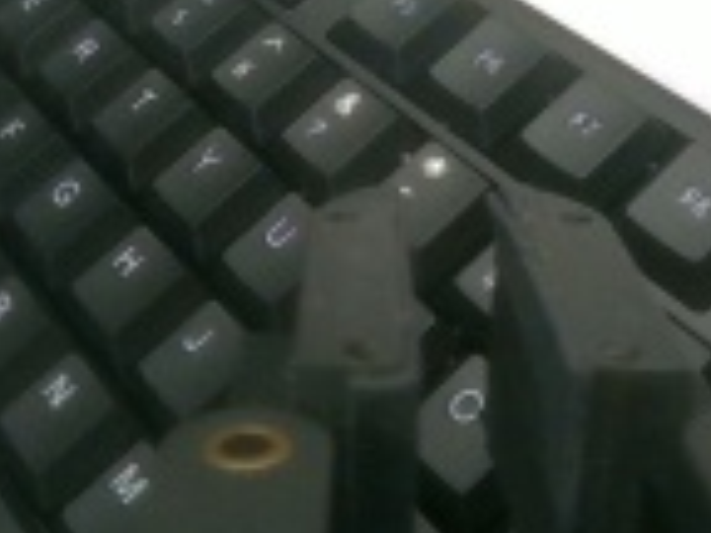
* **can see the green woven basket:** No.
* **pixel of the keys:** <61, 194>
